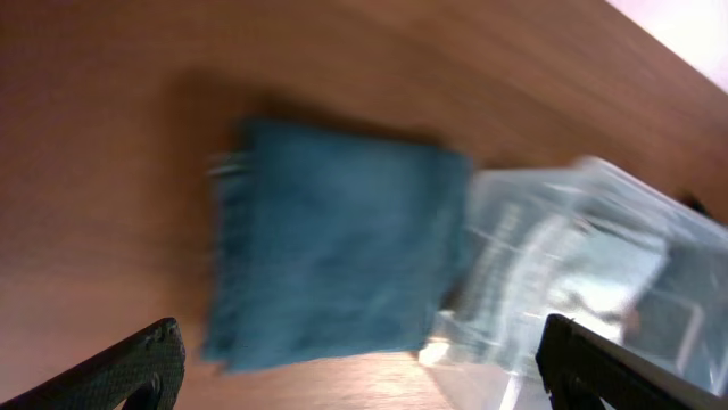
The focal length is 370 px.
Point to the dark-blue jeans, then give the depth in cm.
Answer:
(330, 262), 30.4 cm

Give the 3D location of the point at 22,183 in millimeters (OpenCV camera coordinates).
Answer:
(-241, -15, 256)

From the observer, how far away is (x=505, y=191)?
417 mm

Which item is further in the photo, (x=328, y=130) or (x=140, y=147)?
(x=328, y=130)

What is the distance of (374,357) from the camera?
1.329ft

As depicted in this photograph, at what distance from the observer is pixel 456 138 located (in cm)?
40.3

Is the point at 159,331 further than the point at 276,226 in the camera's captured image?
No

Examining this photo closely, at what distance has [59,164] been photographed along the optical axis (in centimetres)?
26.3

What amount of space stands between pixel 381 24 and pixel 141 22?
19.9 centimetres

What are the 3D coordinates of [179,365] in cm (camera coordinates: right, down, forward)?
(-4.9, 4.1, 9.6)

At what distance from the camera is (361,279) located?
319 mm

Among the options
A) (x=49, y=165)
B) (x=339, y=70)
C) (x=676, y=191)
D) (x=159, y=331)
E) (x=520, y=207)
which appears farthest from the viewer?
(x=676, y=191)

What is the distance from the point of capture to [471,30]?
38.8cm

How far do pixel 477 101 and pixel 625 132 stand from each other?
274mm

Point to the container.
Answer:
[569,256]

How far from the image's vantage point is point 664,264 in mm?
512

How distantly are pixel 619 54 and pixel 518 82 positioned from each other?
18.6 centimetres

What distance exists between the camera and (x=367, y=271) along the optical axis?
0.321 m

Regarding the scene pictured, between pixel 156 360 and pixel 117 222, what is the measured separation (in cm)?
24.8
